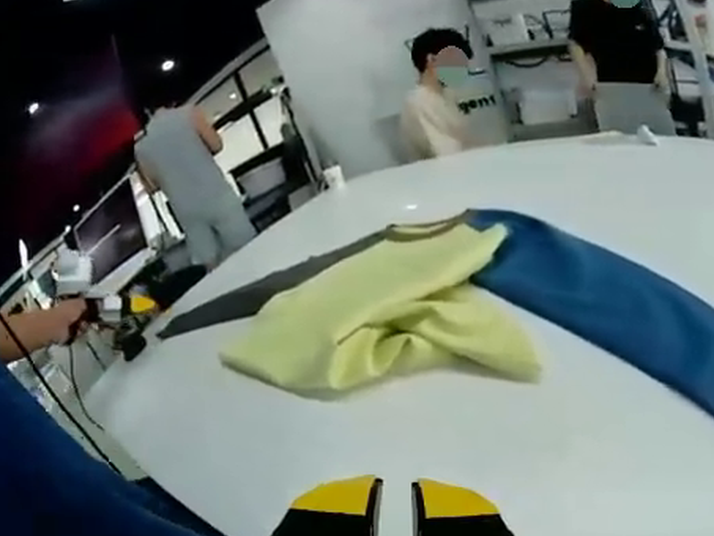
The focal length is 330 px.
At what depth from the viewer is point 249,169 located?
3.777 metres

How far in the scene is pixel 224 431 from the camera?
0.252m

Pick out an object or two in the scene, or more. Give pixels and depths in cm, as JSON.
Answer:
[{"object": "blue sleeve", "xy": [645, 327], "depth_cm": 16.8}, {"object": "whole garment", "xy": [401, 319], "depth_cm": 25.4}, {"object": "grey sleeve", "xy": [251, 292], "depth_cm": 54.1}]

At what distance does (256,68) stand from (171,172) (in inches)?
103.89

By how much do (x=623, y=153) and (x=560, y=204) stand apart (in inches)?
16.75

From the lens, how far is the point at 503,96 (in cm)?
219.8

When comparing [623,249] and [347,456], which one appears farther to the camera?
[623,249]

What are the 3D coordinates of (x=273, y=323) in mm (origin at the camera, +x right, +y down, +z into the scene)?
(-98, 63, 379)

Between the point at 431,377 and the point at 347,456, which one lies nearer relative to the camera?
the point at 347,456

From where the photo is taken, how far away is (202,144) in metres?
1.699

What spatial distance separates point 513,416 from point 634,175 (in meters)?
0.563

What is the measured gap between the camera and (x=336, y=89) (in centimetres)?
260.5

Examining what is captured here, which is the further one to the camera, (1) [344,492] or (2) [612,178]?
(2) [612,178]

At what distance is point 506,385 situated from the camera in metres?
0.189

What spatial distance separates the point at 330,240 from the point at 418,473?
50.7cm

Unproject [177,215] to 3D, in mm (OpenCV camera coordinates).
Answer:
(-1054, -349, 1761)

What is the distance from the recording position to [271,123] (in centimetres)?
373.2

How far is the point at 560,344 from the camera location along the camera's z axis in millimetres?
199
